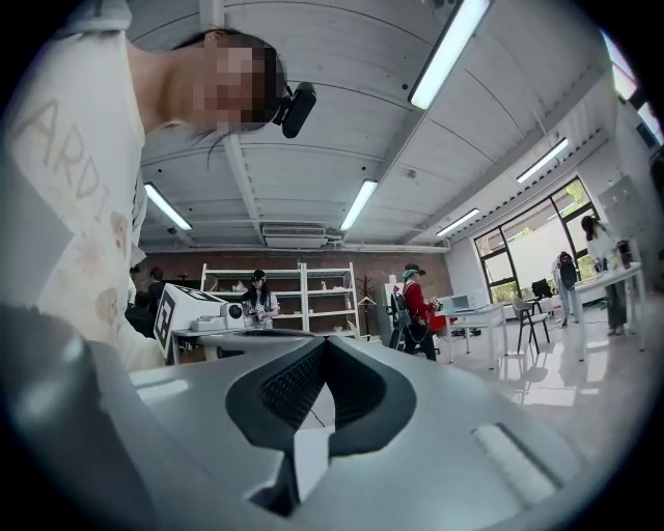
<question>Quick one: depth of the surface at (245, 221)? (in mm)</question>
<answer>Maybe 2598mm.</answer>
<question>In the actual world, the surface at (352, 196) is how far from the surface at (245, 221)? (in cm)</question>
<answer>~195.6cm</answer>
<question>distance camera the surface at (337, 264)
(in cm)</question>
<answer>It's about 392.6cm away.</answer>
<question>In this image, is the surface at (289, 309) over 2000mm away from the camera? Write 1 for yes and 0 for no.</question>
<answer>1</answer>
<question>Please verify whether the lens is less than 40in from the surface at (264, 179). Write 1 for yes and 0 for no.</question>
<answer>0</answer>
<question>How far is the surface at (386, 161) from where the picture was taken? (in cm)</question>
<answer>177.2cm.</answer>
